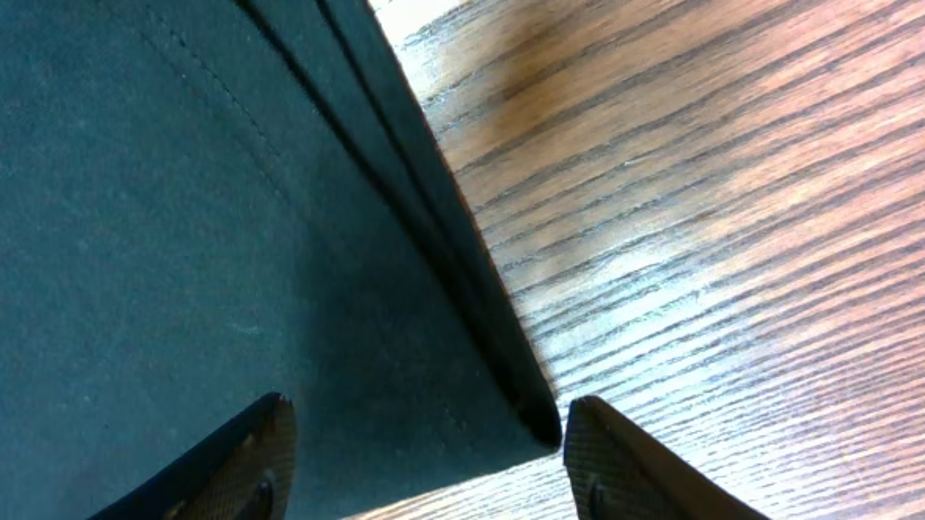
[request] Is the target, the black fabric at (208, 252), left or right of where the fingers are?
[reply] Left
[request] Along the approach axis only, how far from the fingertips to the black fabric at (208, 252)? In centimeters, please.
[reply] 3.8 cm
